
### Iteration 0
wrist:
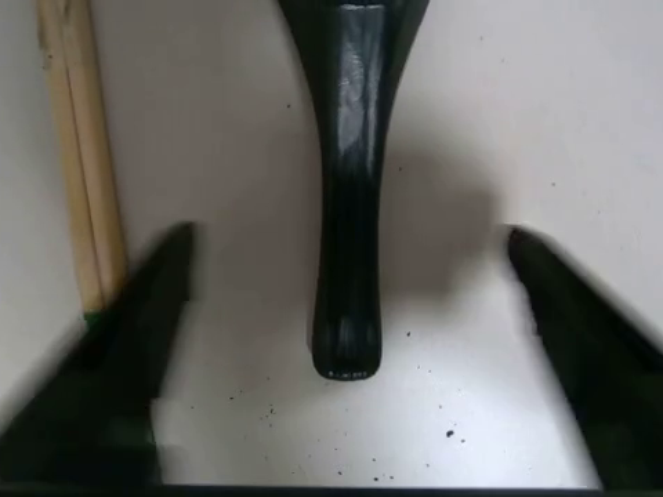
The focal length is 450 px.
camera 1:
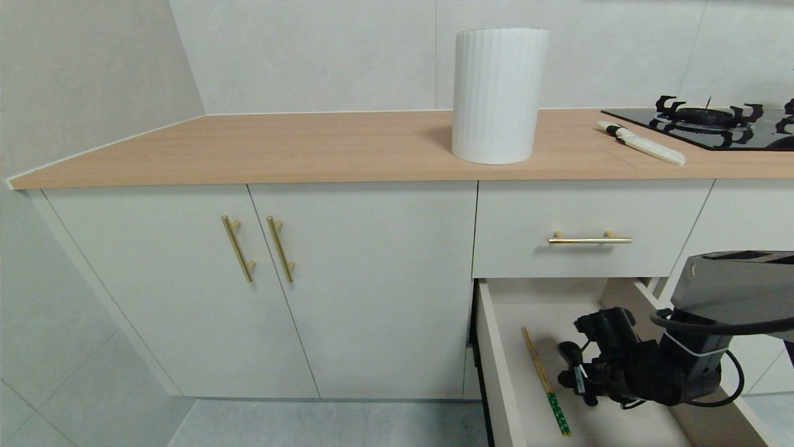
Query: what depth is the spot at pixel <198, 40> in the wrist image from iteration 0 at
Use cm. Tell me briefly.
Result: It's about 12.6 cm away.
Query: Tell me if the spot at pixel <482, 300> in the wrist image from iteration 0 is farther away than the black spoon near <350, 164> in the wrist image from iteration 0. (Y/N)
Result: Y.

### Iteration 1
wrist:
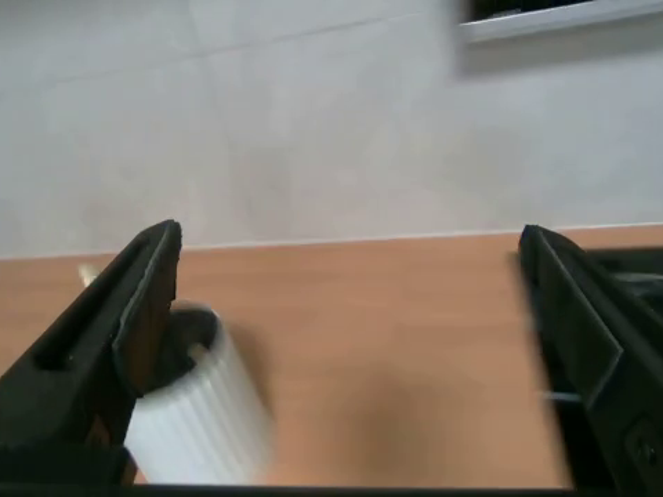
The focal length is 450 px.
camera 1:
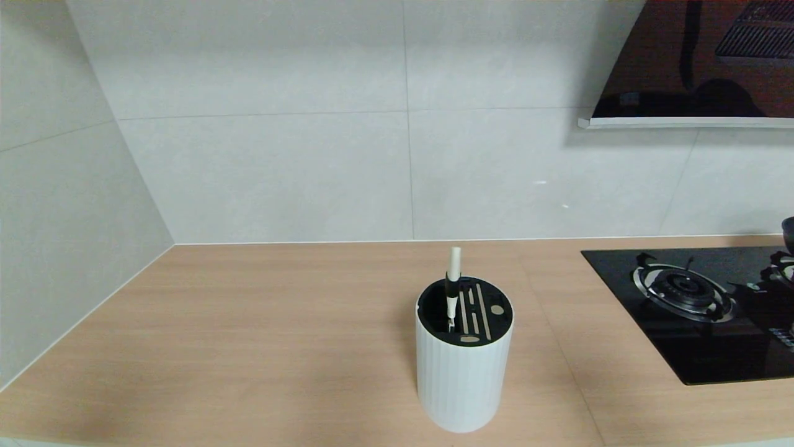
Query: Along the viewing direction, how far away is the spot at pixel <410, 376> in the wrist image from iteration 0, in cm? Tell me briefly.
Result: Its depth is about 14.1 cm.
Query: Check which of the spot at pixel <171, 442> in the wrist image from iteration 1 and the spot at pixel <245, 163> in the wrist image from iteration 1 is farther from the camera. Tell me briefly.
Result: The spot at pixel <245, 163> in the wrist image from iteration 1 is deeper.
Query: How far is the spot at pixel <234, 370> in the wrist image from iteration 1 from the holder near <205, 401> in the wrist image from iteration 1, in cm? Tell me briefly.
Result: Around 4.7 cm.
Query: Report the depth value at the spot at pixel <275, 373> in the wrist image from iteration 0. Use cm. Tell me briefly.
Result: Estimated at 13.8 cm.
